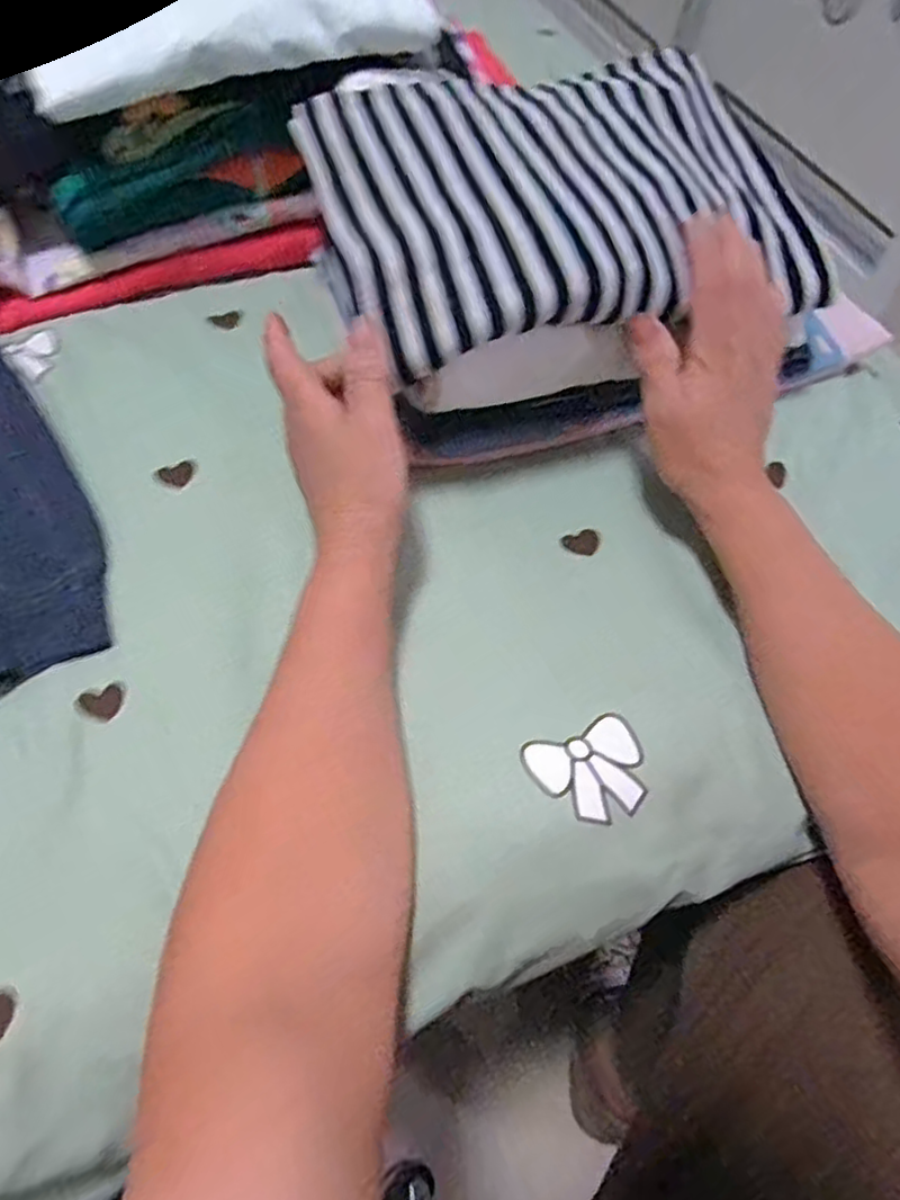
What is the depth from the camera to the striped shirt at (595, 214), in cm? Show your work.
Edge pixels: (333, 289), (799, 204)
Physical size parallel to the image plane: about 29.8 cm
Apparent size = sqrt((799 - 333)^2 + (289 - 204)^2) = 474 px
Focal length: about 710 px
Distance = focal length * physical size / apparent size = 710 * 29.8 / 474 = 44.6 cm
